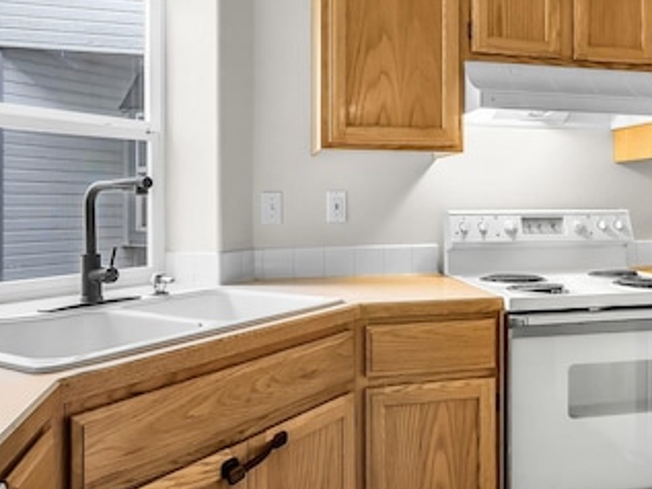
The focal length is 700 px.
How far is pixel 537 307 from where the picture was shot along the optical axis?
195 cm

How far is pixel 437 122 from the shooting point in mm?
2209

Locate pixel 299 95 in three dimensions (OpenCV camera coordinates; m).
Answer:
(-0.09, -0.53, 2.52)

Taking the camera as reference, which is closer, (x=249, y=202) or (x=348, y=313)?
(x=348, y=313)

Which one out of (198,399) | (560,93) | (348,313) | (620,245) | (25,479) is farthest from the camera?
(620,245)

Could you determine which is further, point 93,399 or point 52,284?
point 52,284

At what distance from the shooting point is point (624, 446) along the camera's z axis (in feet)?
6.45

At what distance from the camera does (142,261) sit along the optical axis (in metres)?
2.40

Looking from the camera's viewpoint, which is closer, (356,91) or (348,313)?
(348,313)

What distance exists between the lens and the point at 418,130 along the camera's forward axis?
2.20 metres

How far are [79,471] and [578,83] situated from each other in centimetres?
185

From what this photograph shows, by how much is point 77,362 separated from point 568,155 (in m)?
2.11

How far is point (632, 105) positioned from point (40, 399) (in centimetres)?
193

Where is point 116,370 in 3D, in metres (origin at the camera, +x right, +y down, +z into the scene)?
(-0.34, 0.21, 1.20)

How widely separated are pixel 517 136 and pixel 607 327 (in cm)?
96

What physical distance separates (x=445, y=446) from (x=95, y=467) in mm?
1062

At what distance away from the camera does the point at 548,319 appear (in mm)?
1943

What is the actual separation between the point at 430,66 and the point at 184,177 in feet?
2.93

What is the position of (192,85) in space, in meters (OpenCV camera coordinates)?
(-0.43, -0.52, 2.37)

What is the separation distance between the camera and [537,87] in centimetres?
217

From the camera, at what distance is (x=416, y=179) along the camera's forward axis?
259 cm

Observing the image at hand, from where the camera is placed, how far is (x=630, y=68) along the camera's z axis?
7.65 feet

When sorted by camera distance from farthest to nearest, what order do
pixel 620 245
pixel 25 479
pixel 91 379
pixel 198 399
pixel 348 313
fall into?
1. pixel 620 245
2. pixel 348 313
3. pixel 198 399
4. pixel 91 379
5. pixel 25 479
